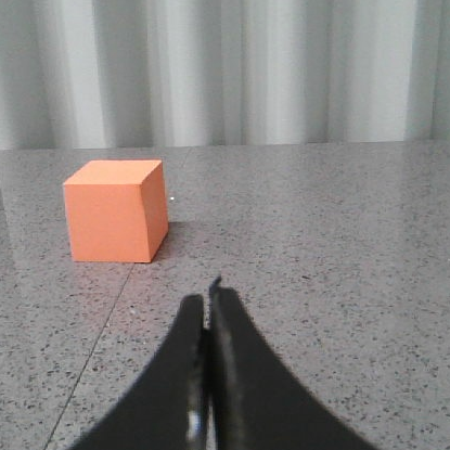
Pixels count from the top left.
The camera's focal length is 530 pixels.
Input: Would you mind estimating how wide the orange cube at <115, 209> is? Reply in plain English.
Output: Edge to edge, the orange cube at <115, 209> spans 81 mm.
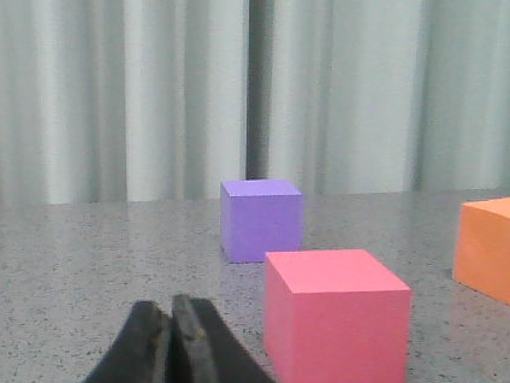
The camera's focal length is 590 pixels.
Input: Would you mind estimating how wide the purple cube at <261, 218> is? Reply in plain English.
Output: Edge to edge, the purple cube at <261, 218> spans 72 mm.
